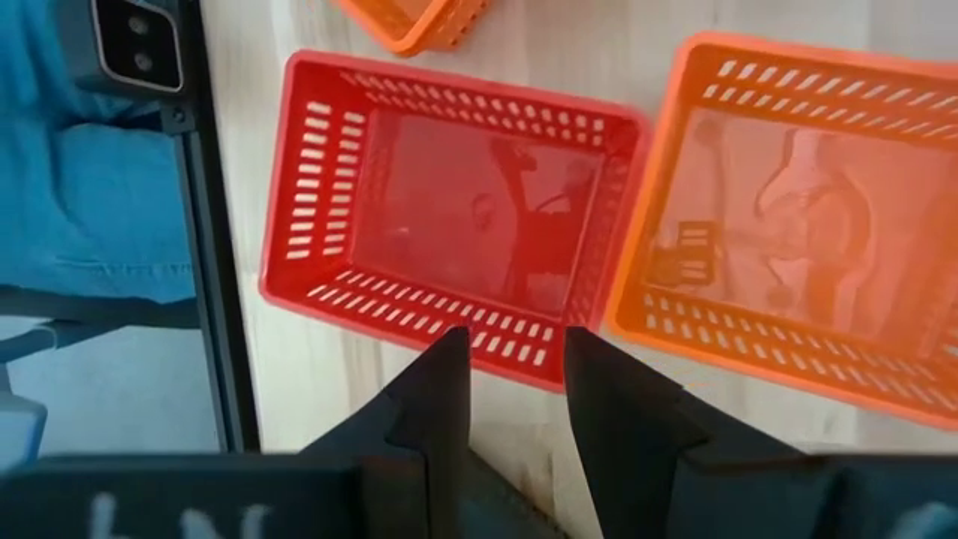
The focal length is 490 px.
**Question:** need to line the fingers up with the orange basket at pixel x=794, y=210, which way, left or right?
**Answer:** right

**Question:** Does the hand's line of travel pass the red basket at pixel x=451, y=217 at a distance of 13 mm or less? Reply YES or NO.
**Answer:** NO

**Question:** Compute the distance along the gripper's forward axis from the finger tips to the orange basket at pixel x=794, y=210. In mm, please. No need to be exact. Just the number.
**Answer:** 116

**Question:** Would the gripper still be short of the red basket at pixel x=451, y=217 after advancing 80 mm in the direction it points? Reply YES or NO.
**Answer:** YES

